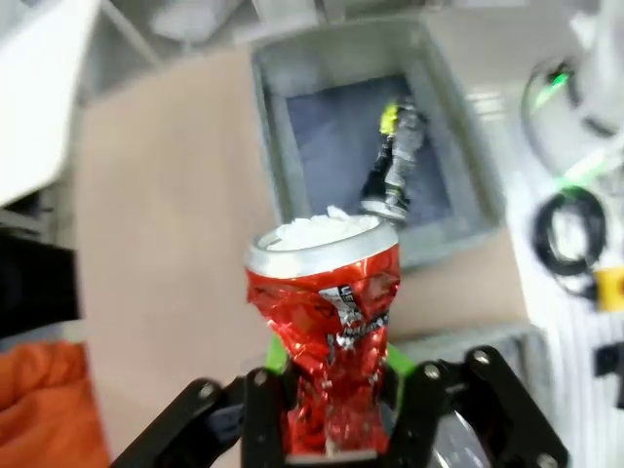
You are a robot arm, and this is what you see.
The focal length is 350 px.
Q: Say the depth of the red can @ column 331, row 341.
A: Maybe 109 millimetres.
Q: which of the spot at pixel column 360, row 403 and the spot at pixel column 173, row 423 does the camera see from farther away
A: The more distant is the spot at pixel column 360, row 403.
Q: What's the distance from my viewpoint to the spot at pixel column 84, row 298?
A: Close to 448 millimetres.
